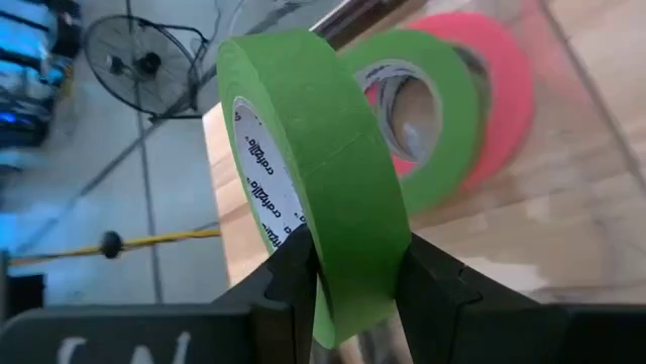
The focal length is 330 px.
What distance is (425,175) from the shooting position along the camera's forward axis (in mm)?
198

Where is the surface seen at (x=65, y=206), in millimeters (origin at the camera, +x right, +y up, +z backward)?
(-2515, -209, -3120)

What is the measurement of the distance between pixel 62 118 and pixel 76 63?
0.598m

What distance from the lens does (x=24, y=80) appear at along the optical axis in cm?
319.4

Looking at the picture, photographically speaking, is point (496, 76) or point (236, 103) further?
point (496, 76)

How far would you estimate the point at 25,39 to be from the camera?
121.30 inches

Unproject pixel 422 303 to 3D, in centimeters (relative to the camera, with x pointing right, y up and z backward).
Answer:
(2.3, -2.8, -7.7)

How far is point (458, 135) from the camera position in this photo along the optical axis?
0.188 m

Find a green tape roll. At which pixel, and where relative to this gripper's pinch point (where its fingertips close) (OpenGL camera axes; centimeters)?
[323, 131], offset (-1.1, 3.3, 2.6)

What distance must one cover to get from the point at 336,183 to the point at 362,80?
0.549 feet

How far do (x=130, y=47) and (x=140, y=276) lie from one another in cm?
148.6

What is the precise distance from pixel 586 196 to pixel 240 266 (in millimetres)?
328

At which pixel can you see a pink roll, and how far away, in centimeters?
[510, 86], 19.7 centimeters

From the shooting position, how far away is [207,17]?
6.239 feet

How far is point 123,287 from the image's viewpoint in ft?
7.826

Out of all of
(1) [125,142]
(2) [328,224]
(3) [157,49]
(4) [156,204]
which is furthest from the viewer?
(1) [125,142]

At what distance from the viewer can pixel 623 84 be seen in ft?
0.615

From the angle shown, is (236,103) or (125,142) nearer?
(236,103)

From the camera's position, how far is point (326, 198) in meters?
0.082
